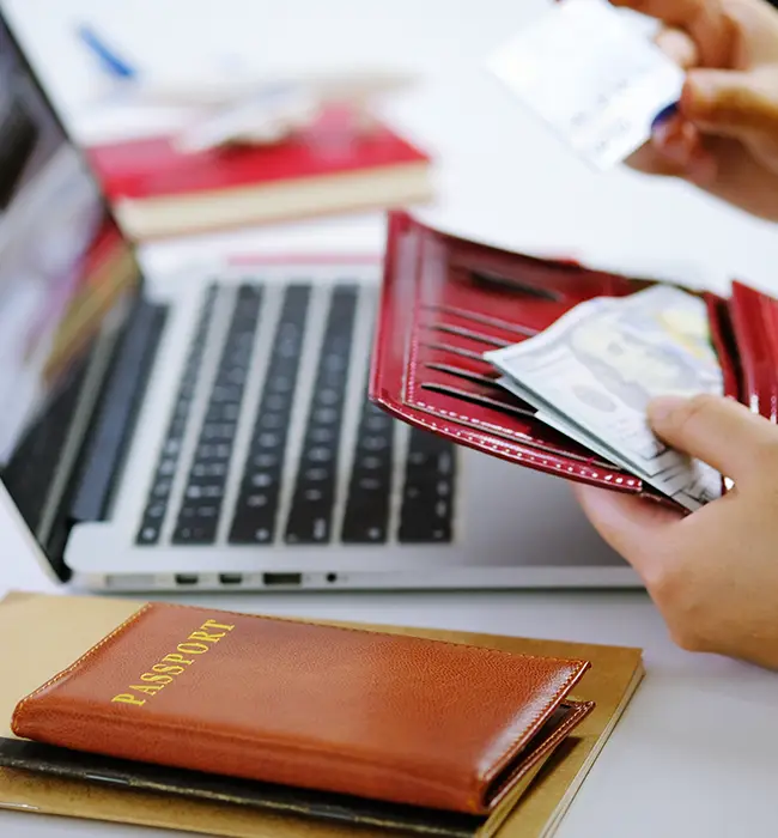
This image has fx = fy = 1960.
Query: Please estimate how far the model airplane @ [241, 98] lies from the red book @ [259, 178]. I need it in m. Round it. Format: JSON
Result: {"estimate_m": 0.10}
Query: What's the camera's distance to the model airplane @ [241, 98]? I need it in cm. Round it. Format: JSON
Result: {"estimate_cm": 100}
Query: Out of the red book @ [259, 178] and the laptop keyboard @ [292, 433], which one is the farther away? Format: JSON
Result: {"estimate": "red book"}
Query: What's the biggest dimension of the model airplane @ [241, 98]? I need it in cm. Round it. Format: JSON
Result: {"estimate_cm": 15}
